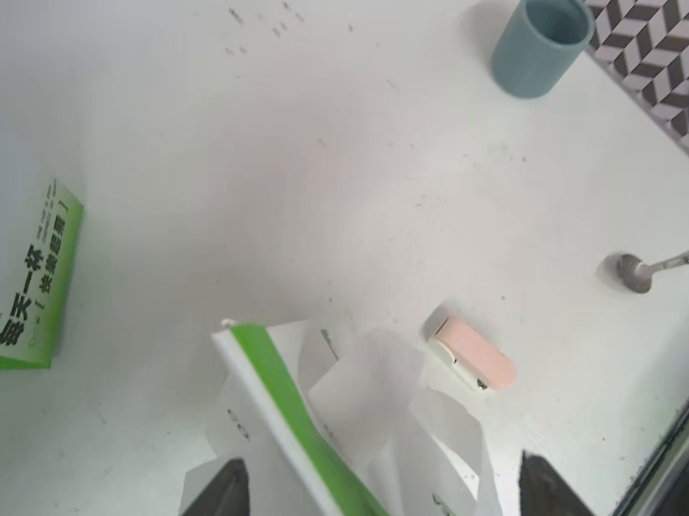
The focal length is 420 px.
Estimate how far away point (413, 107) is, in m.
0.429
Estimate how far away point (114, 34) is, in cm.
40.3
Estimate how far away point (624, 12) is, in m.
0.501
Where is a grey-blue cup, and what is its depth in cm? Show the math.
Position in the image: (558, 8)
Edge pixels: (509, 19), (570, 64)
Apparent size = √((570 - 509)² + (64 - 19)²) = 76 px
Actual size ≈ 6.9 cm
Depth = focal length · actual size / apparent size = 420 · 6.9 / 76 = 38.1 cm
